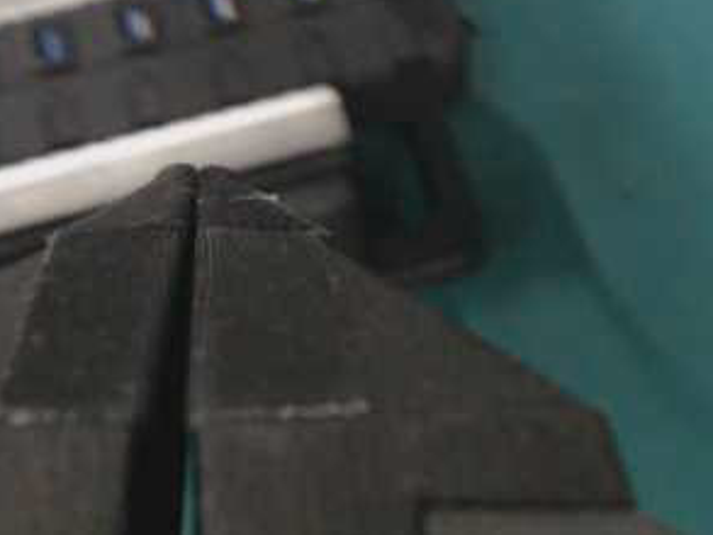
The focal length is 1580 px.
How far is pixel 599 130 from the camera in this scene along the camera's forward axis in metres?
0.42

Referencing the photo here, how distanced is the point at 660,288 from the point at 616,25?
3.34 inches

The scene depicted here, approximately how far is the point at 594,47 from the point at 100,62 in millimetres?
143

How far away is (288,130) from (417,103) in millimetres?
38

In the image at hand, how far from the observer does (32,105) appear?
0.37 metres

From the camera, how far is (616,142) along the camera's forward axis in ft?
1.38

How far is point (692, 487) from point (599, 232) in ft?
0.23

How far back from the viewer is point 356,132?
0.42 m

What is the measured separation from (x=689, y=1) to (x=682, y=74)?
0.086 ft

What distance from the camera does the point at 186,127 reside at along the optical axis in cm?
36.0

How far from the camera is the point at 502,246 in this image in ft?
1.33

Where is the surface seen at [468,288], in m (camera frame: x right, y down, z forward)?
(0.028, 0.005, 0.399)

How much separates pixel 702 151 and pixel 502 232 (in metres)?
0.06

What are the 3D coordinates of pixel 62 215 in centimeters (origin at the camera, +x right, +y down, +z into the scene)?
(-6.6, -1.2, 35.0)

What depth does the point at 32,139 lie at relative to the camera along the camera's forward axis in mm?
360

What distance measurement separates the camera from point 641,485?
0.37 m

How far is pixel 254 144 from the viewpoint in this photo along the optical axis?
1.169ft

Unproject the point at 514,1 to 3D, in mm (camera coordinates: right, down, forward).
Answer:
(45, -75, 448)
